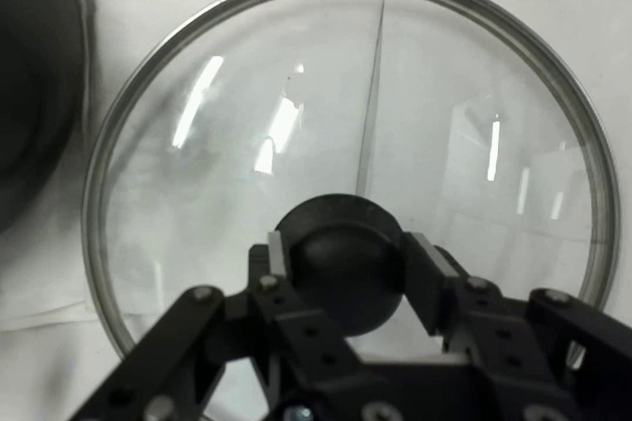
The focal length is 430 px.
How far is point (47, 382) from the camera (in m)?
0.263
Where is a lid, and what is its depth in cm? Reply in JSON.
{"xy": [402, 103], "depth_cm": 21.5}
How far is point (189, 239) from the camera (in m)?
0.234
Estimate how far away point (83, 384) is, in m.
0.261
